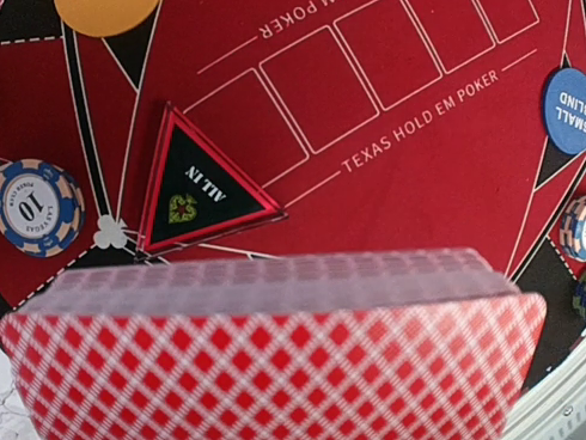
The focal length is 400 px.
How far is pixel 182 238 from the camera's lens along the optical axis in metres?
0.17

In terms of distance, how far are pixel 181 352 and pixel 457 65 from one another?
0.18m

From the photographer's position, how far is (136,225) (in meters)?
0.17

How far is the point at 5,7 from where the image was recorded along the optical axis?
13.1 cm

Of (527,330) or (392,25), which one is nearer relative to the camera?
(527,330)

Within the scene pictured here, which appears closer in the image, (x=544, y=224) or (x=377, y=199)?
(x=377, y=199)

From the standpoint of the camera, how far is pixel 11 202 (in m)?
0.14

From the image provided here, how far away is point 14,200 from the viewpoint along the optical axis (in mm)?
142

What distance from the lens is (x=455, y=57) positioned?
0.562ft

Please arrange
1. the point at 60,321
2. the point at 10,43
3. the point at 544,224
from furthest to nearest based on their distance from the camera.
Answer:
the point at 544,224
the point at 10,43
the point at 60,321

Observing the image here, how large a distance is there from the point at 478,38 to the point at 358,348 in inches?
7.36

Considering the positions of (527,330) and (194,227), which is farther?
(194,227)

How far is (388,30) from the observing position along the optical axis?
164mm

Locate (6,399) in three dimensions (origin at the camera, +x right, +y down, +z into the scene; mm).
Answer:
(-168, 105, 180)

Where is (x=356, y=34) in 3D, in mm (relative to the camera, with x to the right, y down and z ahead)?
(28, -81, 162)

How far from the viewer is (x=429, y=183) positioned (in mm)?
185

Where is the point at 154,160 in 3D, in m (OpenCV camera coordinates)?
(-0.056, -0.024, 0.156)

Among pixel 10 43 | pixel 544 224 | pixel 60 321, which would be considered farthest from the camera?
pixel 544 224

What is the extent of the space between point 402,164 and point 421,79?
0.04 meters

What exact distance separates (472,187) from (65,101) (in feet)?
0.64

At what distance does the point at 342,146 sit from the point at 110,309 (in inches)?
5.82

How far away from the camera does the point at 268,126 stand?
0.546 ft

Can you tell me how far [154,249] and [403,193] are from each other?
0.12m
